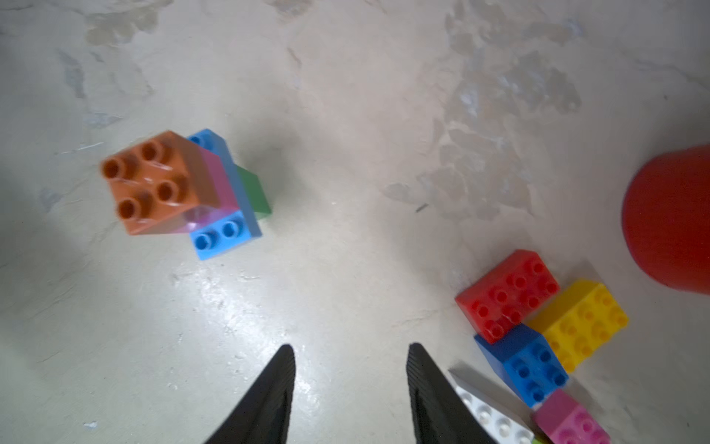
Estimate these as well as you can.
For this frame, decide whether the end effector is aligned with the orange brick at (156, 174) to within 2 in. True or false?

false

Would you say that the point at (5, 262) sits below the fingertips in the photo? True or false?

false

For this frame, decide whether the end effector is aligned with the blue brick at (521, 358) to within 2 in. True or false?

false

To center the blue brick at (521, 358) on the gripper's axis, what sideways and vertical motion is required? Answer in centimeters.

10.9 cm right, 5.9 cm down

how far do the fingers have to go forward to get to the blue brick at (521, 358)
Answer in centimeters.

approx. 4.5 cm

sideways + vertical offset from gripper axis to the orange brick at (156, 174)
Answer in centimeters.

8.0 cm left, 5.8 cm up

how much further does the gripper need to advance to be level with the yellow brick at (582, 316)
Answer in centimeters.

approx. 7.0 cm

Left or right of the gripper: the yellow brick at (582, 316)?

right

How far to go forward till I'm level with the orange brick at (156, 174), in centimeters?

approx. 3.6 cm

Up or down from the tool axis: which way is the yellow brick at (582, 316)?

down

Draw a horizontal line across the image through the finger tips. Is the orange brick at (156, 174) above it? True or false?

true

